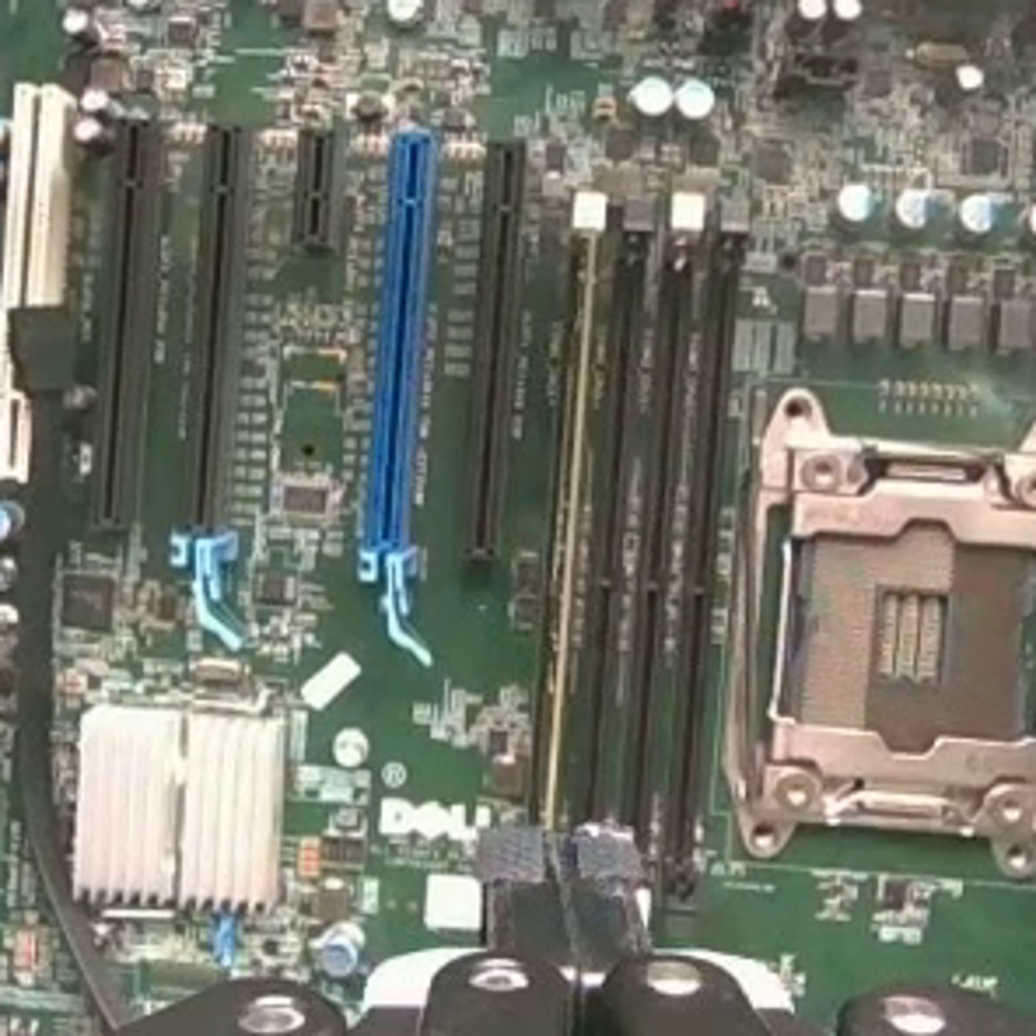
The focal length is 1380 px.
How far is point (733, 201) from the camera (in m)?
0.286
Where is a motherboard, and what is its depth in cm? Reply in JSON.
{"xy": [614, 362], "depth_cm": 30.3}
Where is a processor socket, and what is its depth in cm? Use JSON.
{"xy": [918, 575], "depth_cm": 29.9}
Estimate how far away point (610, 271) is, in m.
0.301
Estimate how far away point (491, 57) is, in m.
0.305
